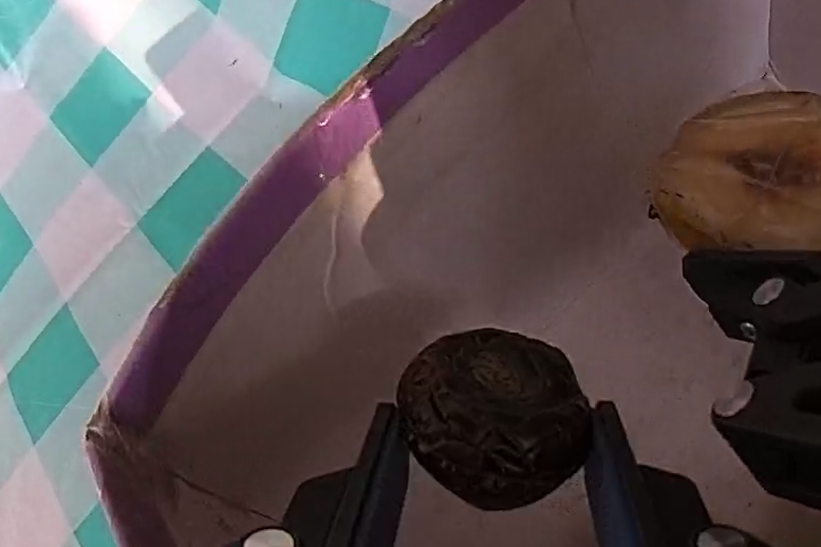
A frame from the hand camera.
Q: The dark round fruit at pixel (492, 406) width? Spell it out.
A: Three centimetres.
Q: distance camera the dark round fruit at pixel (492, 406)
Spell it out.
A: Eleven centimetres.
